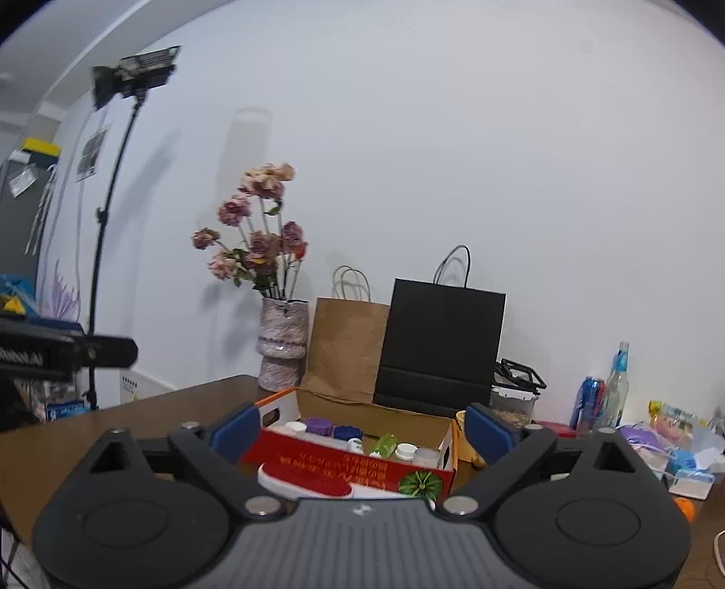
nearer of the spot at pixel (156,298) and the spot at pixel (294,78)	the spot at pixel (294,78)
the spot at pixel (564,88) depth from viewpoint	67.8 cm
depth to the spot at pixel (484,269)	79.2 cm
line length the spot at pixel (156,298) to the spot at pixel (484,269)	117.4 cm
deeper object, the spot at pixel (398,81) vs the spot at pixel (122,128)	the spot at pixel (122,128)
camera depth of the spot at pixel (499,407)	69.1 cm
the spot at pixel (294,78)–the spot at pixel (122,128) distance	121.5 cm
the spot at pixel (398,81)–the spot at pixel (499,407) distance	96.3 cm
